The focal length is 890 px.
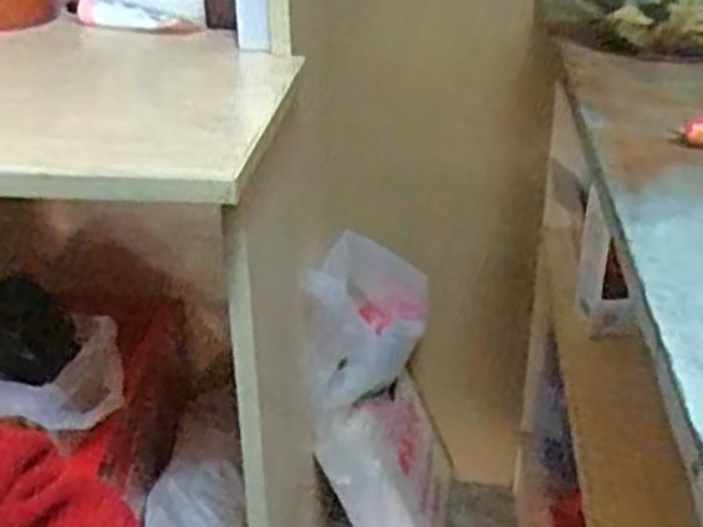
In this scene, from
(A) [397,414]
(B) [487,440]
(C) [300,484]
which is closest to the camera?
(C) [300,484]

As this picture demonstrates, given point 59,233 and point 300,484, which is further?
point 59,233

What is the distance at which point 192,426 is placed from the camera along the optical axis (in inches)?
48.86

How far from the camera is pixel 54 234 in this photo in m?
1.306

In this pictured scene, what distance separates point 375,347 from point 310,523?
0.242 metres

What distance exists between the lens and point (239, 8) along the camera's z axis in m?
0.854

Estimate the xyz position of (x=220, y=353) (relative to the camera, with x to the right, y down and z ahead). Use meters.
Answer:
(-0.193, 0.133, 1.317)

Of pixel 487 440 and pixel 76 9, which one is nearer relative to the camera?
pixel 76 9

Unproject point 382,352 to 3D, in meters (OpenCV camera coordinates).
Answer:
(0.041, 0.117, 1.176)

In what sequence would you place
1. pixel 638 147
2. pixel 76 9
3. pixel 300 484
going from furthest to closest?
pixel 300 484 → pixel 76 9 → pixel 638 147

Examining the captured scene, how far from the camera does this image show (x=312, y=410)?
1098 millimetres

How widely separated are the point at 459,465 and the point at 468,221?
1.549 feet

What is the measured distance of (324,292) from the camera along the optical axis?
3.484 ft

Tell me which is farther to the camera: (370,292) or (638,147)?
(370,292)

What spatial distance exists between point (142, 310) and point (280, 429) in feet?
1.083

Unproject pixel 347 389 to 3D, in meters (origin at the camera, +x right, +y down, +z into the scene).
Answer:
(-0.005, 0.161, 1.138)

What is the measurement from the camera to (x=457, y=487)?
1.484 meters

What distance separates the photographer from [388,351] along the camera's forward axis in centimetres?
118.4

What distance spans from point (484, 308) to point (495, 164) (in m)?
0.223

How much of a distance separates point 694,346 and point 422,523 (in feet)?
2.999

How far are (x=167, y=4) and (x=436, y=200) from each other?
47.7cm

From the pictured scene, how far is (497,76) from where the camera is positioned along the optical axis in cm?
112.4

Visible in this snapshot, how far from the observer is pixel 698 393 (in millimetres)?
361
